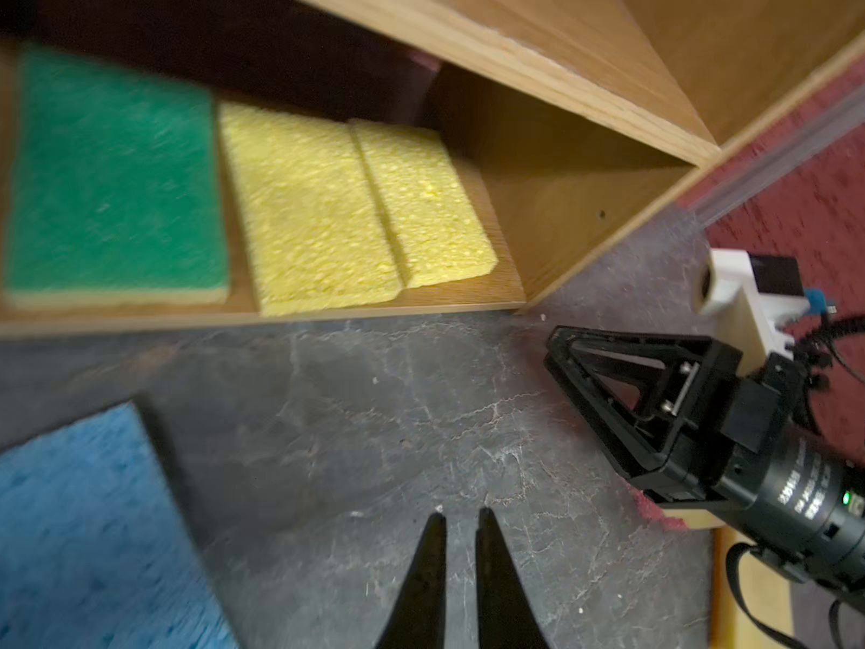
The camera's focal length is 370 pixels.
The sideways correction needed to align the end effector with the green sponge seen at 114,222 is 14.2 cm to the left.
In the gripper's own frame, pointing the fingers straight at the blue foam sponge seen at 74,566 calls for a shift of 13.2 cm to the left and 3.9 cm down.
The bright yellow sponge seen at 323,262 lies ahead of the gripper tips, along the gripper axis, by 13.0 cm.
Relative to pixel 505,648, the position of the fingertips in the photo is higher.
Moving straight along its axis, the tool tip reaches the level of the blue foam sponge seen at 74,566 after 1.8 cm.
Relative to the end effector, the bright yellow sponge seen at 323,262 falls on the left.
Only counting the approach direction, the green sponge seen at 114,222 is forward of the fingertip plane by 9.3 cm.
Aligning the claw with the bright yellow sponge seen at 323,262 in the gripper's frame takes 7.2 cm to the left and 2.6 cm up.
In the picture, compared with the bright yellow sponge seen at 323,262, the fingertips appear lower.
